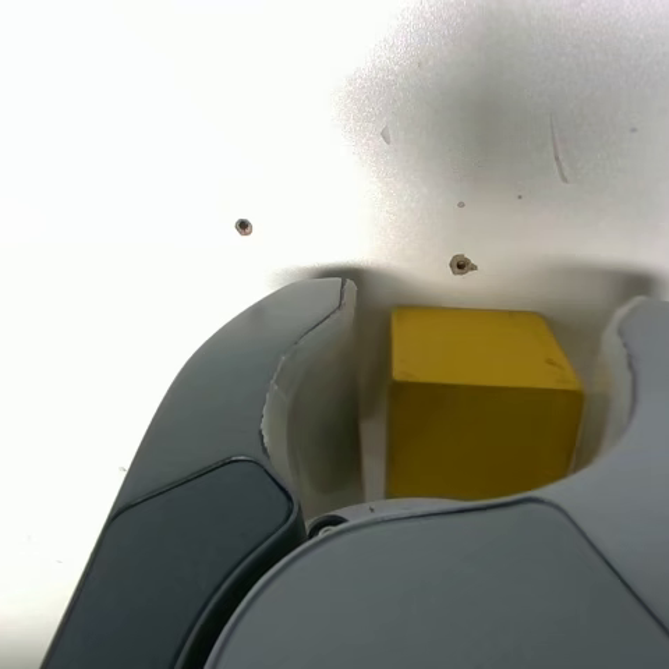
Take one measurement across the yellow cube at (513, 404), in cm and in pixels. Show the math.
Actual size ≈ 3.9 cm
Endpoints: (388, 401), (582, 406)
Size in pixels = √((582 − 388)² + (406 − 401)²) = 194 px
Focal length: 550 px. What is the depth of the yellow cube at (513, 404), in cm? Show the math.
Depth = focal length × actual size / size in pixels = 550 × 3.9 / 194 = 11.1 cm
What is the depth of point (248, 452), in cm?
7.6
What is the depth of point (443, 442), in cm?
11.6
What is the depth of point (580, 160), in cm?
12.8
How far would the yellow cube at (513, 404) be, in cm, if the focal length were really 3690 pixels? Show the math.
Depth = focal length × actual size / size in pixels = 3690 × 3.9 / 194 = 74.2 cm
